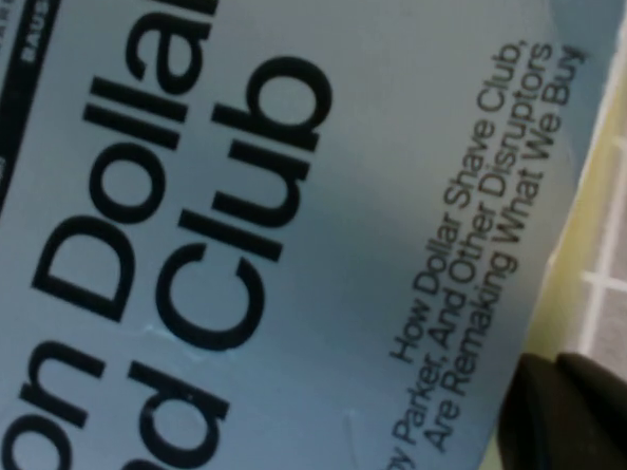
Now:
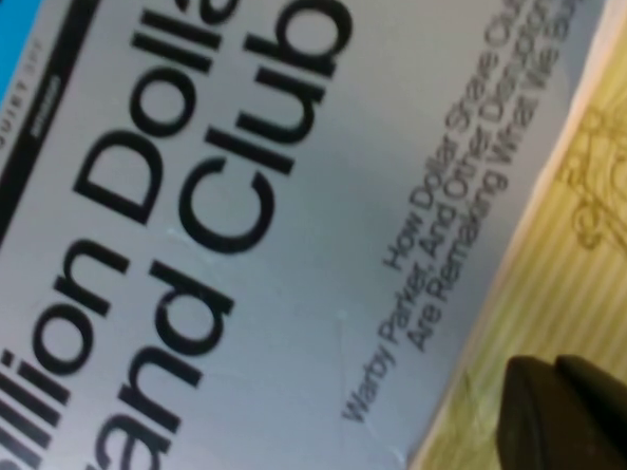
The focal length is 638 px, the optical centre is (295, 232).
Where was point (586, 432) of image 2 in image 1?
on the gripper
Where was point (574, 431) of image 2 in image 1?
on the gripper
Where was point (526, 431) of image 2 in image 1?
on the gripper
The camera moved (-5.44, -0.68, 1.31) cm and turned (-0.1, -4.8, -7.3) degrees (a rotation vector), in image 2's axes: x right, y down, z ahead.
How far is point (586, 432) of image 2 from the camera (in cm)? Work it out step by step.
Same point in image 1: it moves with the camera, so can't triangulate
Depth by eye ≈ 8.8 cm
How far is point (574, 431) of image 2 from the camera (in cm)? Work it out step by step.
Same point in image 1: it moves with the camera, so can't triangulate
Depth by eye ≈ 8.8 cm
